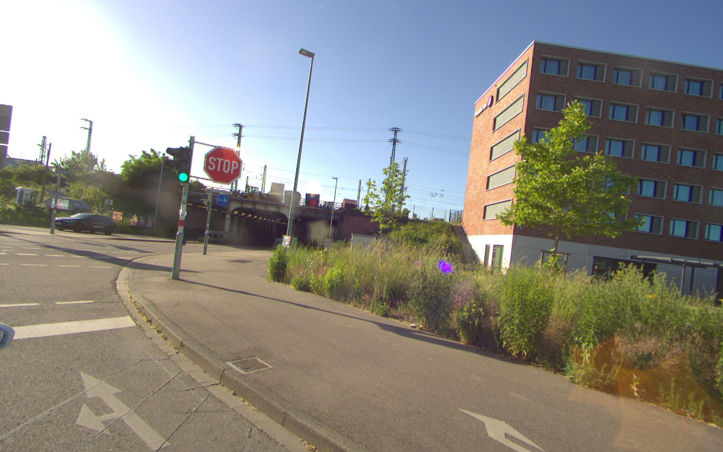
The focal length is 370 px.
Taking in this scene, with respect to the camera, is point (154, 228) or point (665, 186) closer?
point (665, 186)

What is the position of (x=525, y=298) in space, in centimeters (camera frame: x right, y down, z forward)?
(230, 85, 526)

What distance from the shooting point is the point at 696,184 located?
106ft

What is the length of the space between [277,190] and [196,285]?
43.4 m

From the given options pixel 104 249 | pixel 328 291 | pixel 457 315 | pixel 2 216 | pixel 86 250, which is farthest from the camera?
pixel 2 216

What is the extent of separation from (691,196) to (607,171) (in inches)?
1175

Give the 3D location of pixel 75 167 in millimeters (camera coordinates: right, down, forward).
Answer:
(-43257, -9954, 55778)

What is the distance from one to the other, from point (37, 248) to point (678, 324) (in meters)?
17.3

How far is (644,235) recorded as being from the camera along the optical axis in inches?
1266

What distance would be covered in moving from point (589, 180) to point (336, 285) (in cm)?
754

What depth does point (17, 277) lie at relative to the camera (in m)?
7.10

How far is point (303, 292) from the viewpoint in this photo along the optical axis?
873 centimetres

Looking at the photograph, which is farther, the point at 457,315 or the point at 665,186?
the point at 665,186

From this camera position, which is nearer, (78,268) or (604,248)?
(78,268)

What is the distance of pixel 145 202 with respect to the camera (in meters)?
45.8

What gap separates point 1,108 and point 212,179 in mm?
16636

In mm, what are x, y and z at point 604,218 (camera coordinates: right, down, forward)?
(6610, -475, 10169)

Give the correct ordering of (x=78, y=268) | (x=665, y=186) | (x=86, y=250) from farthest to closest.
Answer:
(x=665, y=186) → (x=86, y=250) → (x=78, y=268)

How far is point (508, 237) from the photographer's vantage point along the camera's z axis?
32.6 m

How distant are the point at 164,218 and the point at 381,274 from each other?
44445 mm

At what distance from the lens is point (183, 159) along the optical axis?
8705 mm

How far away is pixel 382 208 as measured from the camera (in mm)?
18832

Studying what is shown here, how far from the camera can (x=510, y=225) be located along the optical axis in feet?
41.4
